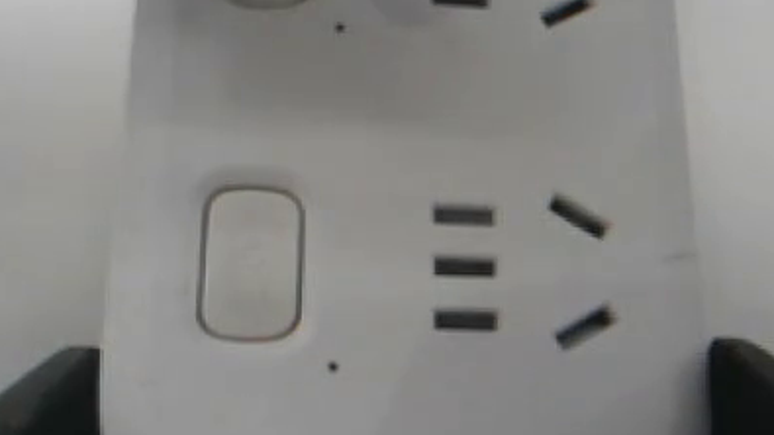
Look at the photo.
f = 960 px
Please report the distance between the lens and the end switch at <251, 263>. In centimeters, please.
10.7 cm.
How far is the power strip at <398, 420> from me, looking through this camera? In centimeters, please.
10.5 cm.
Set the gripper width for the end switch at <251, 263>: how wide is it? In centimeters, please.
1.1 cm.
